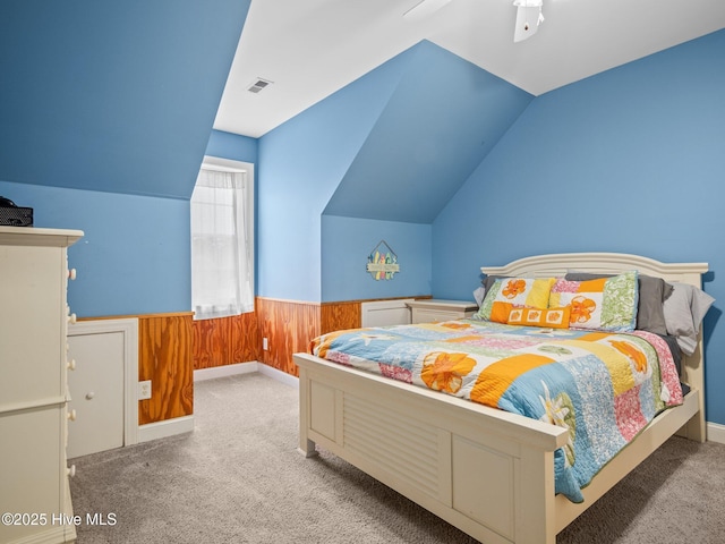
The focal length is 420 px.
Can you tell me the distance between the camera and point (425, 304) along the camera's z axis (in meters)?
3.93

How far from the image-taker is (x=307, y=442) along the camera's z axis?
2.36m

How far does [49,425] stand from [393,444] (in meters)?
1.34

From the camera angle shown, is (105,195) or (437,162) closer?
(105,195)

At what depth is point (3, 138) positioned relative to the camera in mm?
2053

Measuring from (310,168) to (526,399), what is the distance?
282 centimetres

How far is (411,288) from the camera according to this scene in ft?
13.9

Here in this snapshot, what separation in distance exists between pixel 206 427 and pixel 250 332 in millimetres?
1620

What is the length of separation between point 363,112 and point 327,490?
8.20ft

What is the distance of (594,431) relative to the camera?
157cm

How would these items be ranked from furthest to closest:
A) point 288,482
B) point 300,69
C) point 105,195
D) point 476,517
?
point 300,69, point 105,195, point 288,482, point 476,517

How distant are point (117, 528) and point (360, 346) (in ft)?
4.20

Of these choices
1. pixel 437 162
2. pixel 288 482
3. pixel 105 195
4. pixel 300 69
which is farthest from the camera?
pixel 437 162

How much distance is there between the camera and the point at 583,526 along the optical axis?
1.70 meters

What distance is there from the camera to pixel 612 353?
1914 millimetres

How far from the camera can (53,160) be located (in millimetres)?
2213

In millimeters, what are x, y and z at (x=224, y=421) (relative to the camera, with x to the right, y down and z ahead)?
(-973, 1053, 2938)

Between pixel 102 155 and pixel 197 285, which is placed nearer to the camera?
pixel 102 155

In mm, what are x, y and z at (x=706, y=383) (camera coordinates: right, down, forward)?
(2179, 707, 2635)

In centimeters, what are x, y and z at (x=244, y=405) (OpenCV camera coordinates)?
(-94, 105, 329)

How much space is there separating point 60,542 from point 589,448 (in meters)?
1.96

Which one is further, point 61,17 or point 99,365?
point 99,365

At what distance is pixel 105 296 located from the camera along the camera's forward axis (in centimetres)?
245
